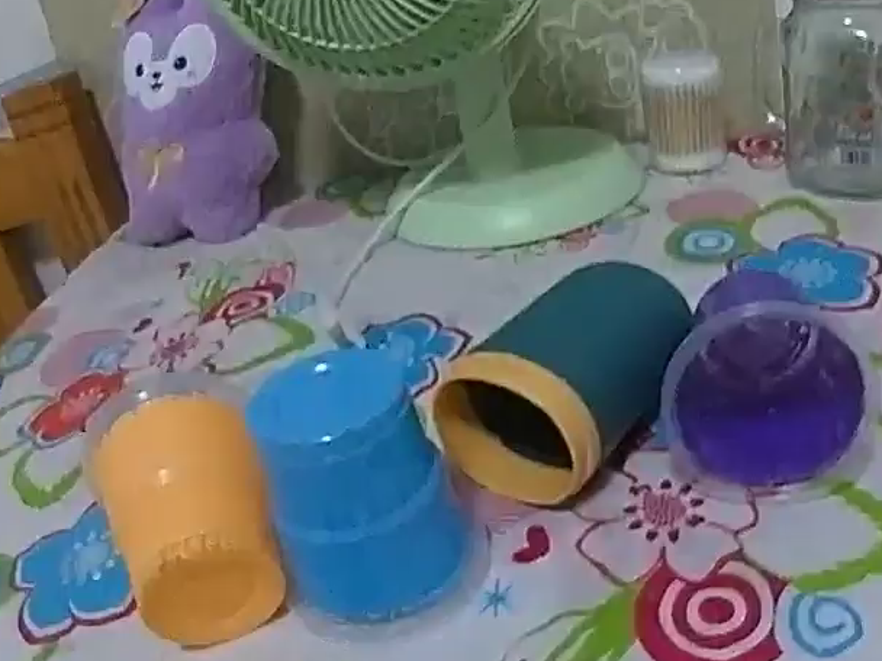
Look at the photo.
If the image were spun half a turn in its own plane, would the blue cup at (370, 522) lie to the left or right of the orange cup at (177, 476)?
left

If the image is cropped to the columns between its right edge and the orange cup at (177, 476)'s center, is the blue cup at (370, 522)'s center inside the crop?
yes

